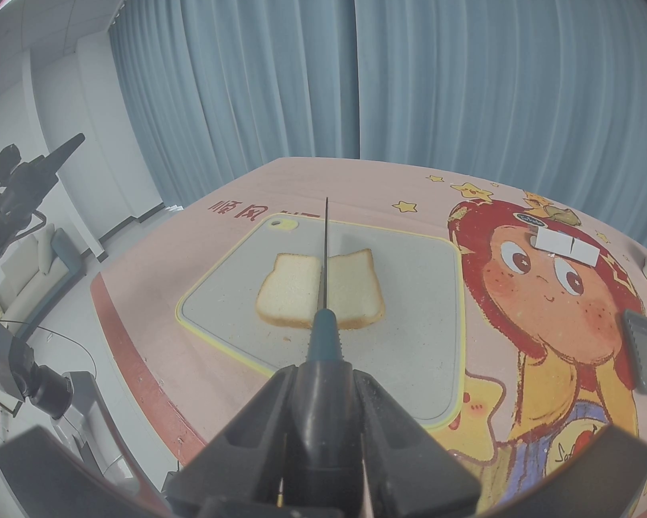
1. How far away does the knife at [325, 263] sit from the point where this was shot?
It's about 20.3 cm away.
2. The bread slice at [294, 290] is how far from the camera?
Close to 17.2 cm.
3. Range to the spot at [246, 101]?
The camera is 107.4 cm from the spot at [246, 101].
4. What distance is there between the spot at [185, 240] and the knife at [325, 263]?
Around 23.7 cm, point to point.
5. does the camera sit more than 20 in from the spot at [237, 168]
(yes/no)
Yes.
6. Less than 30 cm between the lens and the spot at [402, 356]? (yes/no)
Yes.
